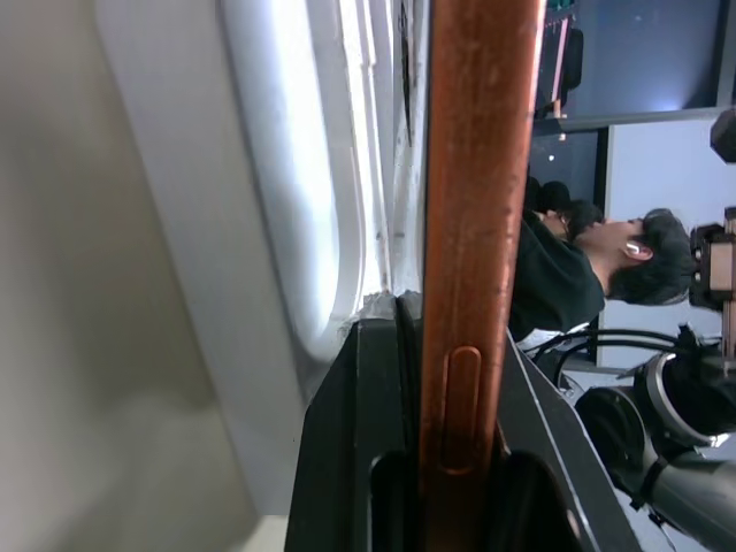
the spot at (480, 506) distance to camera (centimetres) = 6
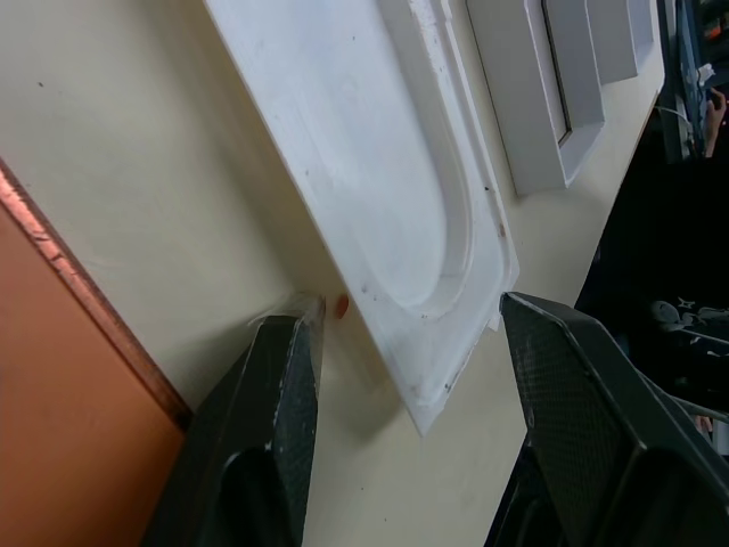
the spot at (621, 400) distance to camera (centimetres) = 6
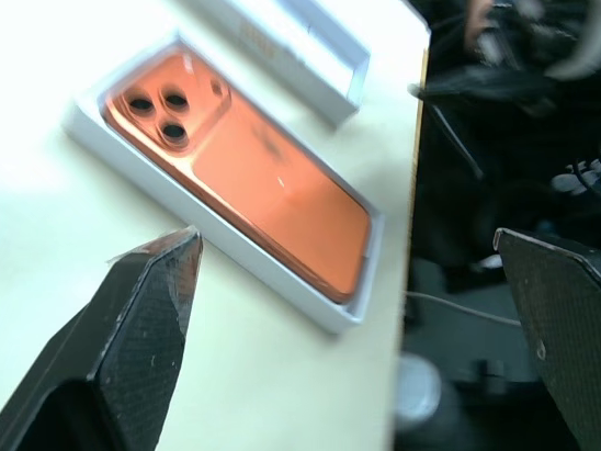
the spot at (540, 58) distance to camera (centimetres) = 23
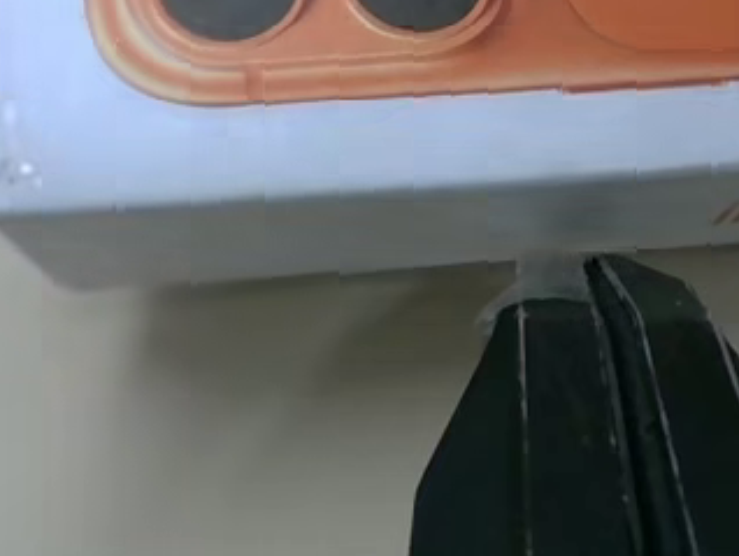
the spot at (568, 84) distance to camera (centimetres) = 9
